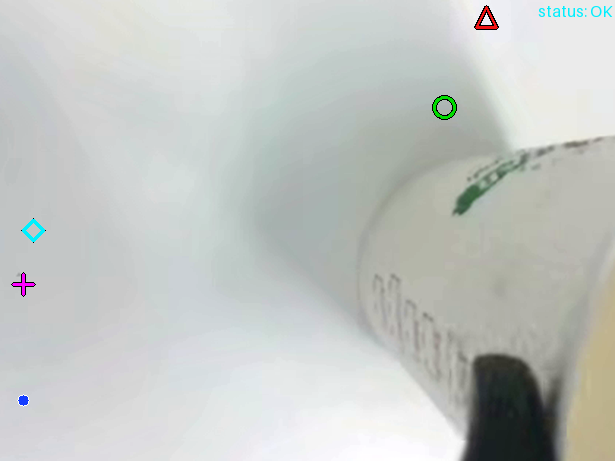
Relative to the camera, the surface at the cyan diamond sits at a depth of 0.237 meters.
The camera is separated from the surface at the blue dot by 0.241 meters.
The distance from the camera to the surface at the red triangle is 0.267 meters.
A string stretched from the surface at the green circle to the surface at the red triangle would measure 0.030 meters.
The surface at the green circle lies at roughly 0.266 meters from the camera.
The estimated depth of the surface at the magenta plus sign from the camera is 0.238 meters.
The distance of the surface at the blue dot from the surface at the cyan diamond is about 0.044 meters.
